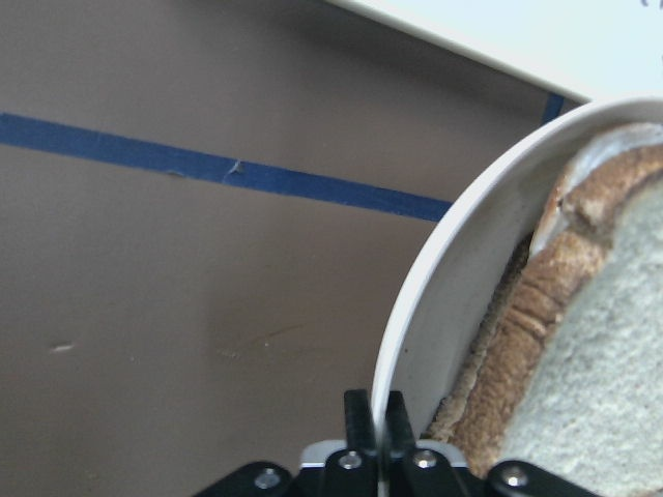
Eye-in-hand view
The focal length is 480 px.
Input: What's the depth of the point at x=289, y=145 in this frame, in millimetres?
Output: 186mm
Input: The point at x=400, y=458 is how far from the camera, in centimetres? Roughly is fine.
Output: 12cm
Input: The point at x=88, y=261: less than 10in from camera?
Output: Yes
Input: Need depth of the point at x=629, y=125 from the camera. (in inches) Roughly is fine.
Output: 7in
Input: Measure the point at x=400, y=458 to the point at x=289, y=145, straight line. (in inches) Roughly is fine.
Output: 5in
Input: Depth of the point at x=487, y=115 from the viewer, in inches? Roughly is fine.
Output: 8in
